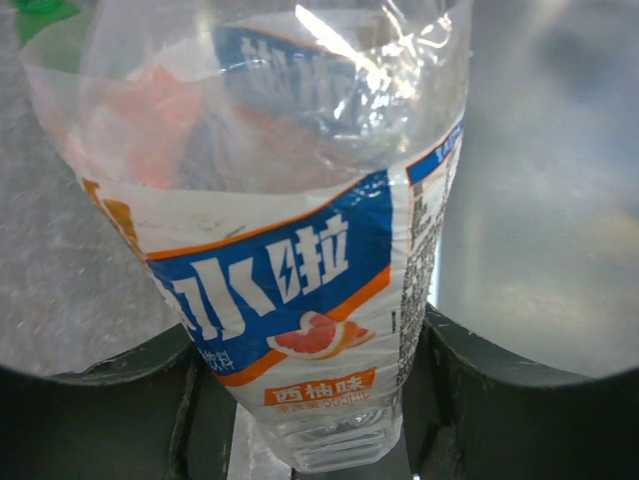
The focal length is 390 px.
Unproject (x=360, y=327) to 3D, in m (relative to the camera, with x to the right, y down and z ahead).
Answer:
(0.006, 0.016, 0.071)

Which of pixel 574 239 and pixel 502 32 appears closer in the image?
pixel 574 239

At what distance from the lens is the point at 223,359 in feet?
0.246

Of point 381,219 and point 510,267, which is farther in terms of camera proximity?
point 510,267

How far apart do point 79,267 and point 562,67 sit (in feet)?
2.148

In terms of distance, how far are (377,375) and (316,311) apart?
1.14 inches

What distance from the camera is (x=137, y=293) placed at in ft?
1.179

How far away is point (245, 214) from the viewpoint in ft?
0.175

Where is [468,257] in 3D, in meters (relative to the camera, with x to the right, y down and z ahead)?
(0.161, 0.018, 0.440)

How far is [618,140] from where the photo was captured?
538mm

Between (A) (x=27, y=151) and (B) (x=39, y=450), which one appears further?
(A) (x=27, y=151)

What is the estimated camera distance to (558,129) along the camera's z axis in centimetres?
51.8

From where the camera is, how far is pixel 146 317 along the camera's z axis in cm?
35.6

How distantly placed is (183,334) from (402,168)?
0.241ft

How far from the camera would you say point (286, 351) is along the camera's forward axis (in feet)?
0.238

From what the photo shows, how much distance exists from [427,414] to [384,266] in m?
0.056

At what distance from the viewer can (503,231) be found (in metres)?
0.458
